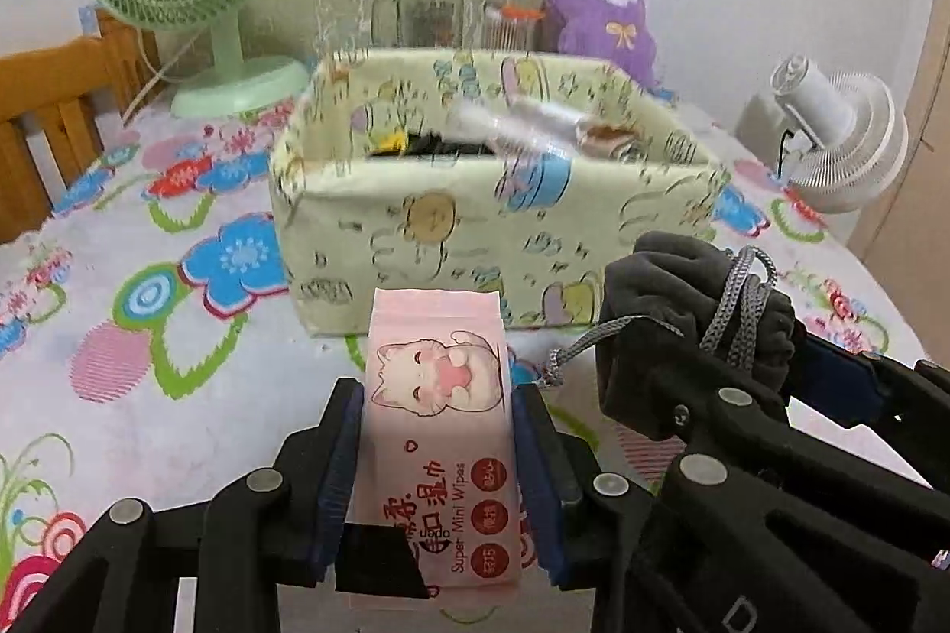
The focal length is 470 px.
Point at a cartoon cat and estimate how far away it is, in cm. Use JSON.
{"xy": [426, 378], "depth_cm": 12.3}
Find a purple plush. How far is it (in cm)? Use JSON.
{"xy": [595, 4], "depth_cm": 48.7}
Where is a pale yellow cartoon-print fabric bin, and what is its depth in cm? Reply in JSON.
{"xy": [532, 229], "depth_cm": 18.7}
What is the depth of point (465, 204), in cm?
17.4
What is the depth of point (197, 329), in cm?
23.3
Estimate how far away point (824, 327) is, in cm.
23.3
